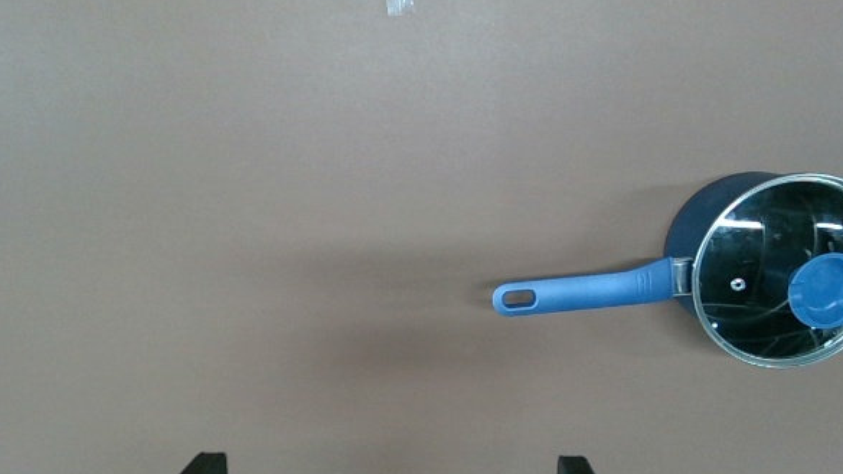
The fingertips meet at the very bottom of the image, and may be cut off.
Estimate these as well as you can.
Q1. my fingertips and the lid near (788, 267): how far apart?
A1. Measured from the fingertips, the lid near (788, 267) is 44 cm away.

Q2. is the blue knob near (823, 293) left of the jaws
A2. no

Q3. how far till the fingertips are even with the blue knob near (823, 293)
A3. The blue knob near (823, 293) lies ahead of the gripper tips, along the gripper axis, by 28 cm.

